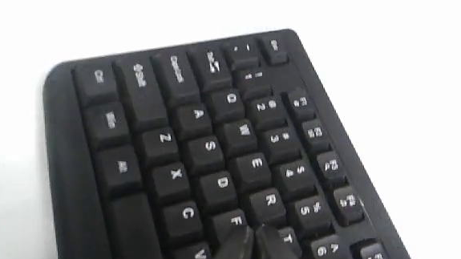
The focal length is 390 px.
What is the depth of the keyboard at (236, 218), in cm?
17.5
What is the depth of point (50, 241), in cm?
17.1
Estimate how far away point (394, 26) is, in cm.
28.1
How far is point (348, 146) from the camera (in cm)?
20.3
